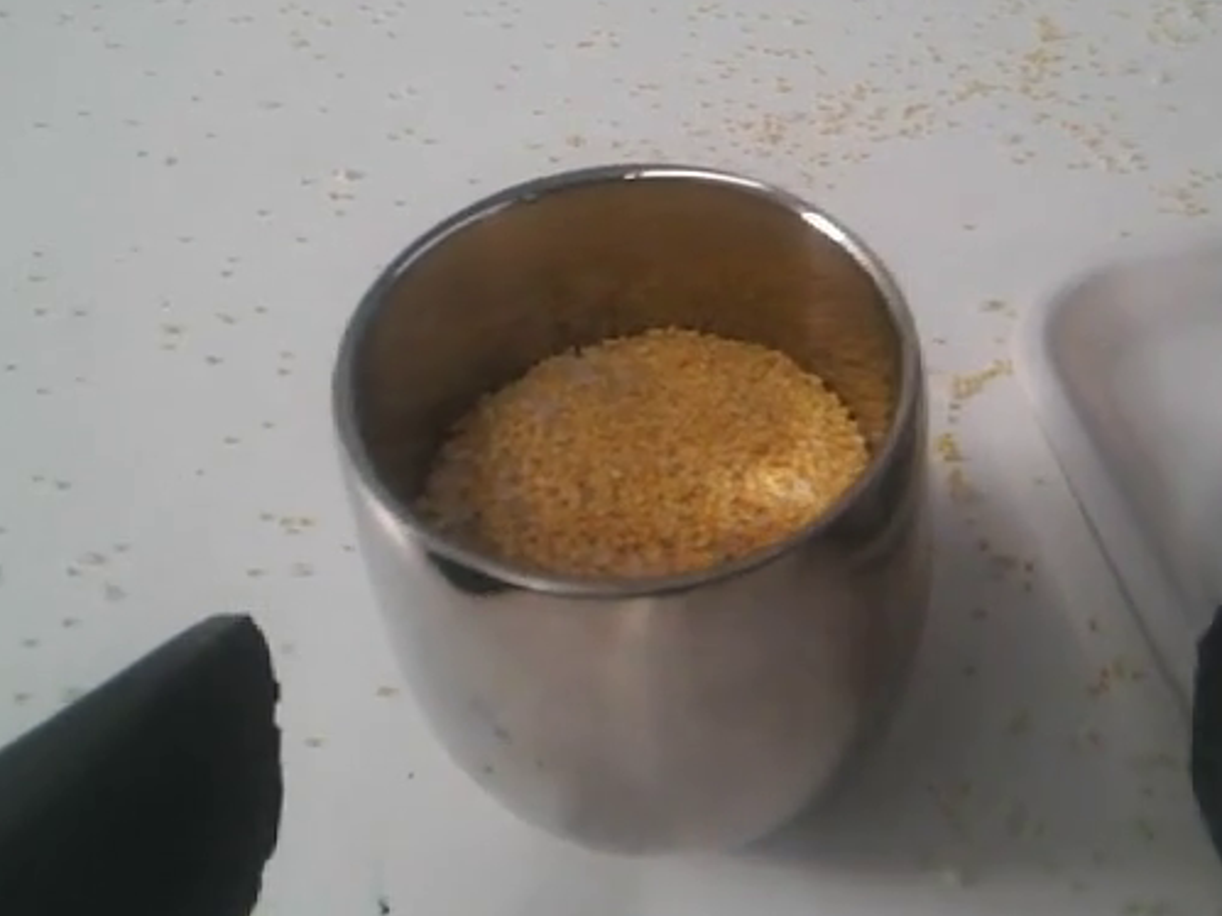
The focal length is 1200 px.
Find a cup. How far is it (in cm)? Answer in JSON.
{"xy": [642, 716], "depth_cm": 12.9}
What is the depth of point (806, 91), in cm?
30.2
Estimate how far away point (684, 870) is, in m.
0.172
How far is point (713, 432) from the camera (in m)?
0.163
